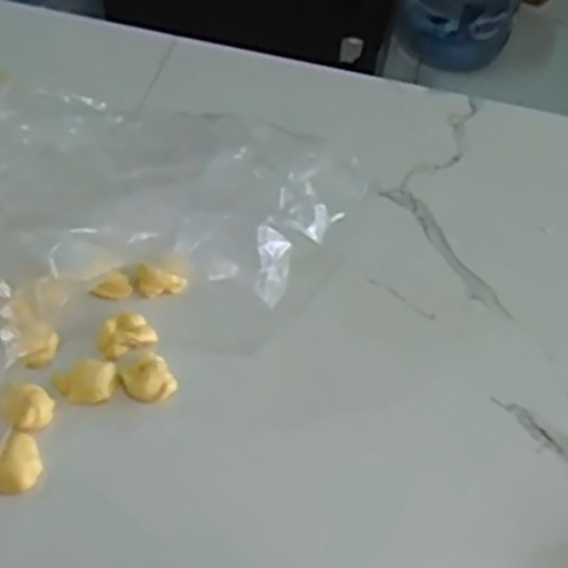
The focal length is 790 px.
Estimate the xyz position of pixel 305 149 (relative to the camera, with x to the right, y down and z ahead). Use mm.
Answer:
(12, -79, 475)

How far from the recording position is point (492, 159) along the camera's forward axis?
23.51 inches

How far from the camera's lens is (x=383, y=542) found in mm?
477

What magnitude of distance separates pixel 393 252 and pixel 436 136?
0.422ft

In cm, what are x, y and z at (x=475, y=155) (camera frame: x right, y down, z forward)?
(14.3, -9.6, 60.3)

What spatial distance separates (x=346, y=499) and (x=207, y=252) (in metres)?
0.18

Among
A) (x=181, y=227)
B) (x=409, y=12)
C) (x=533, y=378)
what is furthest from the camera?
(x=409, y=12)

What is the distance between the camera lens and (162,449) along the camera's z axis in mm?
483

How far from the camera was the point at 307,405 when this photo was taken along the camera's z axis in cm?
50.2

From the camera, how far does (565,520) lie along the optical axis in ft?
1.49

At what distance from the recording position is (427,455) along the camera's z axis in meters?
0.49

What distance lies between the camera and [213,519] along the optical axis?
1.570 feet

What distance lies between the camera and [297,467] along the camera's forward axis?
495mm

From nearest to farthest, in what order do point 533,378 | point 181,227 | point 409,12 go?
point 181,227 < point 533,378 < point 409,12

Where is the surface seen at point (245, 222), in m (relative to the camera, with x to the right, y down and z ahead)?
(-0.022, -0.035, 0.455)

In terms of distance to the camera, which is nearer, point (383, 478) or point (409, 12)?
point (383, 478)

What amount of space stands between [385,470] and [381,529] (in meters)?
0.04

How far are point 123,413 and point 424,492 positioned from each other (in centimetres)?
19.2

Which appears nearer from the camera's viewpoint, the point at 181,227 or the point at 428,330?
the point at 181,227

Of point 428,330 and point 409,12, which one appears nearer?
point 428,330

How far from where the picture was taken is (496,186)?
585 mm

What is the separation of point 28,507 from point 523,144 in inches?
16.83

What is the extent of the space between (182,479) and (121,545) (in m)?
0.05
